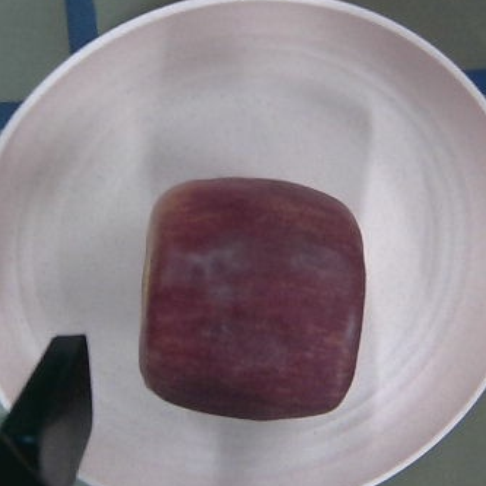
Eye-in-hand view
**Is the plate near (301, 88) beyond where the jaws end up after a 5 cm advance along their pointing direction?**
yes

